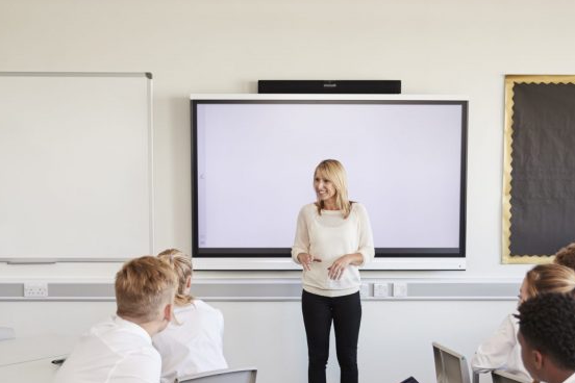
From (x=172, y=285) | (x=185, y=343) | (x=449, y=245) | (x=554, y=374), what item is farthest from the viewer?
(x=449, y=245)

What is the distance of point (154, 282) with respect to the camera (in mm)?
2249

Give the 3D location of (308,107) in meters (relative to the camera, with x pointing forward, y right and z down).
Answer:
(5.04, 0.15, -0.57)

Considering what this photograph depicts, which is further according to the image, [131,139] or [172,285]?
[131,139]

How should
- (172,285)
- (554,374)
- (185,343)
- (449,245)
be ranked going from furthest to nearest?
(449,245) > (185,343) > (172,285) > (554,374)

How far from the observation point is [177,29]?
5.12m

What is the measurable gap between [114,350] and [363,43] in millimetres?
3440

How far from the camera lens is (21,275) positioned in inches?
203

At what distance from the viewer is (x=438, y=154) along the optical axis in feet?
16.5

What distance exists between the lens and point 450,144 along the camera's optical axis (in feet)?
16.5

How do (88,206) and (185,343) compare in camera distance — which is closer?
(185,343)

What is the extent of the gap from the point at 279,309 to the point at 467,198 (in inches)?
60.2

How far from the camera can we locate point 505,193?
16.6 ft

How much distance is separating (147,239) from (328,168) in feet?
4.81

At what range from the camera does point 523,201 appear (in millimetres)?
5048

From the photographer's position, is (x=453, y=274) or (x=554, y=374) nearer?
(x=554, y=374)

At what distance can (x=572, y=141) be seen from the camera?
5031 millimetres

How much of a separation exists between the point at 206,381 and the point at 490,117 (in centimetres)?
323

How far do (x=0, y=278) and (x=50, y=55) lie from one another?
1579 mm

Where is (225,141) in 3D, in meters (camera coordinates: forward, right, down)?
(5.05, -0.42, -0.34)

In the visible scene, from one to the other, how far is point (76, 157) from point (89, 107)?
354 mm

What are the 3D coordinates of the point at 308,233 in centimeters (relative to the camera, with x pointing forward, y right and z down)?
(457, 13, 27)

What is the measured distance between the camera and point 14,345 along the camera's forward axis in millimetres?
3990
